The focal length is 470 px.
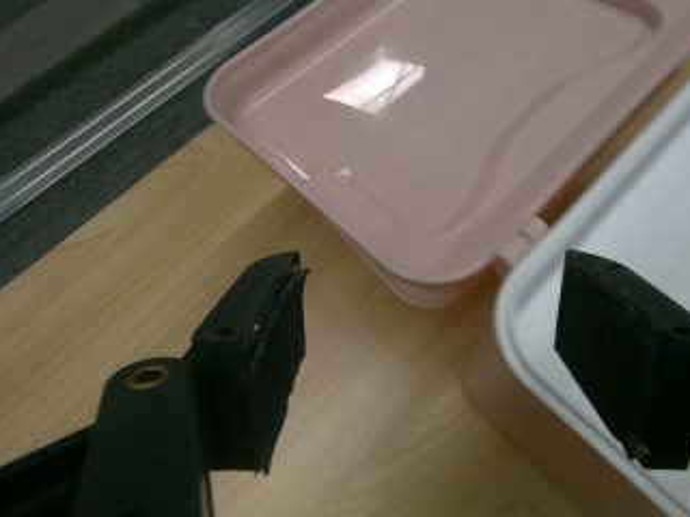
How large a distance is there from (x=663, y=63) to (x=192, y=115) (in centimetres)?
104.1

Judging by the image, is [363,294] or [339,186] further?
[363,294]

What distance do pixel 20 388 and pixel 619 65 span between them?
1.199ft

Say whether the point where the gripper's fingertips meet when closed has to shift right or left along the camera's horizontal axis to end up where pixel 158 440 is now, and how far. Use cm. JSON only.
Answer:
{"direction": "left", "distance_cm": 4.1}

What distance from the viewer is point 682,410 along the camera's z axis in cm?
6.6

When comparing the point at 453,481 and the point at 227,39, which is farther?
the point at 227,39

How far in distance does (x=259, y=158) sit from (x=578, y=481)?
220 mm

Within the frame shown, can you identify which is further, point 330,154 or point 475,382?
point 475,382

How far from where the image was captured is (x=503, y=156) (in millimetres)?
203

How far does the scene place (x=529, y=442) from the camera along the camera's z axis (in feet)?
0.777

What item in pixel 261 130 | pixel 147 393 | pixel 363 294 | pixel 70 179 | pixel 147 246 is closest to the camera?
pixel 147 393

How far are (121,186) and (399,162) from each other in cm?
97.5

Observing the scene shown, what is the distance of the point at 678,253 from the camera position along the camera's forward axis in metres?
0.174

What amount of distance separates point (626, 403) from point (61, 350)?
1.007 ft

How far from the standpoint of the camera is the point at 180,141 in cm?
106.7

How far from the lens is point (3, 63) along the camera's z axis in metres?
1.191

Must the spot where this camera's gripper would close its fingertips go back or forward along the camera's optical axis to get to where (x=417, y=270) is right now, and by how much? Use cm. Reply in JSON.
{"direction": "forward", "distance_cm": 6.3}

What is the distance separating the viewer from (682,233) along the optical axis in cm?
17.6

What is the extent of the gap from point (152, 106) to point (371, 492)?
1081 millimetres

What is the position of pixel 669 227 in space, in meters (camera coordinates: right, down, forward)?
(0.130, -0.013, 0.176)

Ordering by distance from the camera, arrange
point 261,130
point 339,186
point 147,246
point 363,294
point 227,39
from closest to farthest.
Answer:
point 339,186 → point 261,130 → point 363,294 → point 147,246 → point 227,39

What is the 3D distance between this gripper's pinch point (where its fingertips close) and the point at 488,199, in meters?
0.094

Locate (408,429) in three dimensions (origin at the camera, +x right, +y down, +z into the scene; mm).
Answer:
(35, 94, 254)

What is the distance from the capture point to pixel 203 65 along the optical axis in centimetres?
113.6

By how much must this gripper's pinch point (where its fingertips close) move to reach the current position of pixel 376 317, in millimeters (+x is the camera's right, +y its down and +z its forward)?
(0, 28, 167)

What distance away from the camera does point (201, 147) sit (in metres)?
0.336

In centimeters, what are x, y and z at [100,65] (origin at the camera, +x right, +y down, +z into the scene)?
(-58.0, -46.1, 116.1)
